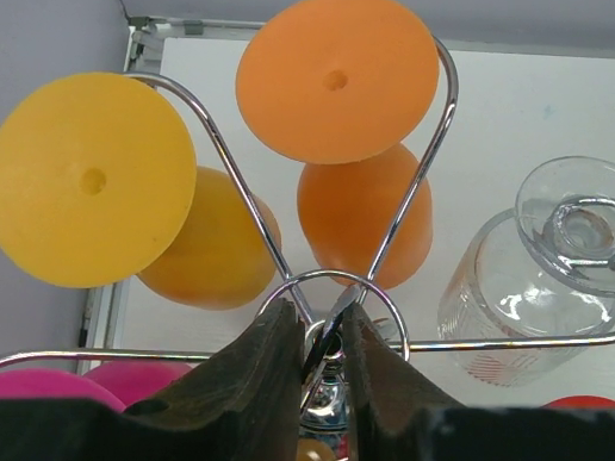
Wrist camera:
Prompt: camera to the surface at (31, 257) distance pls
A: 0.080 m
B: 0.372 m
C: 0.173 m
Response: C: 0.173 m

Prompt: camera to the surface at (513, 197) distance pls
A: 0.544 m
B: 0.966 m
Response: A: 0.544 m

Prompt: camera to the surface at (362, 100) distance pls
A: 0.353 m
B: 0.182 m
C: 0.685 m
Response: B: 0.182 m

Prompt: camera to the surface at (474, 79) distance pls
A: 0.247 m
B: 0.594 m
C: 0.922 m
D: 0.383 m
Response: B: 0.594 m

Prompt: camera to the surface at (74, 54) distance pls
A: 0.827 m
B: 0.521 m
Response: B: 0.521 m

